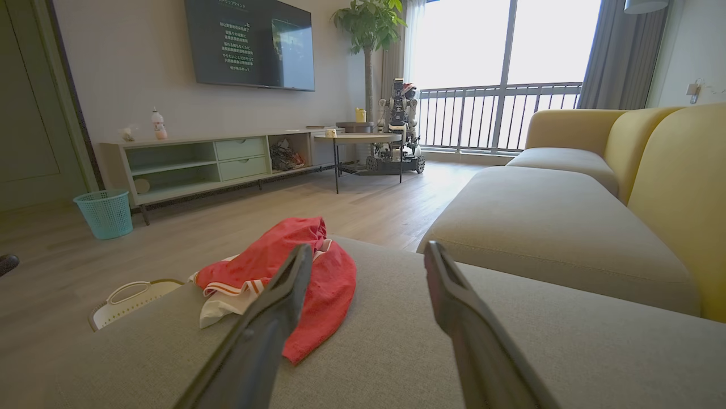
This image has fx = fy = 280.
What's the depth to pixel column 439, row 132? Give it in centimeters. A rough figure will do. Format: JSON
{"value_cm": 399}
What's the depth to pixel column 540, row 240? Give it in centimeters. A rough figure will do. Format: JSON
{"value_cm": 63}
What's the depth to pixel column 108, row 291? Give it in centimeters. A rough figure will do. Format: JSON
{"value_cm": 110}
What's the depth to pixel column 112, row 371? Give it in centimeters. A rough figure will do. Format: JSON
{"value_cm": 31}
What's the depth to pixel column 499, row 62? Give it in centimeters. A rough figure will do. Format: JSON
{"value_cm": 334}
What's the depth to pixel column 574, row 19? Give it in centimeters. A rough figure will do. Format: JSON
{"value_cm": 282}
